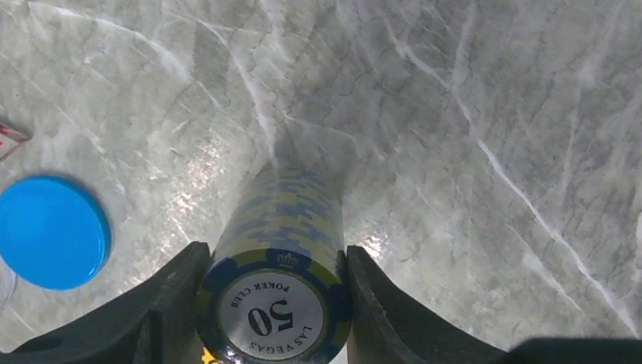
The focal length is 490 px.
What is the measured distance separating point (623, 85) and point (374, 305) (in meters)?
0.137

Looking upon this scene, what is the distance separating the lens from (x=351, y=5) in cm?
17.1

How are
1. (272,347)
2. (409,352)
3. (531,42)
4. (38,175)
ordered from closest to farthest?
(409,352) → (272,347) → (531,42) → (38,175)

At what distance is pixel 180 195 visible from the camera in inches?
7.64

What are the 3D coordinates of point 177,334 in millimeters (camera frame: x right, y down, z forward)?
(-31, 32, 101)

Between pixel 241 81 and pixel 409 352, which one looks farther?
pixel 241 81

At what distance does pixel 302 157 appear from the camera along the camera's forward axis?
7.38 inches

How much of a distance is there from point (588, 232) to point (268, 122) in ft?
0.424

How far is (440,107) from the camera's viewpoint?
180mm

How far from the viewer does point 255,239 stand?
0.396ft

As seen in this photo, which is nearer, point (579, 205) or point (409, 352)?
point (409, 352)

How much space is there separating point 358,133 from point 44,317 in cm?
16.4

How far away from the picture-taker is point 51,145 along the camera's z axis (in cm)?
19.0

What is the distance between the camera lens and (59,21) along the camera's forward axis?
0.176m

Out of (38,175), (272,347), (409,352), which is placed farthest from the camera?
(38,175)

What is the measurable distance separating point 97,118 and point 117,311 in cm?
12.0

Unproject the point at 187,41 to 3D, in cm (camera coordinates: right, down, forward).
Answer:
(-4.9, -5.1, 17.7)

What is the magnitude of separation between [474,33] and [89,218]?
163 mm

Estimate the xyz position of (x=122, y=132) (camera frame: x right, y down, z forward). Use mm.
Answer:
(-78, -19, 187)

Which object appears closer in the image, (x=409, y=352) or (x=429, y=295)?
(x=409, y=352)

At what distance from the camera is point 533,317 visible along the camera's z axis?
203 mm

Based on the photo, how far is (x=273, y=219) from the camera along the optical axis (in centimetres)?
13.3

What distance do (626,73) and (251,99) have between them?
13.2 centimetres
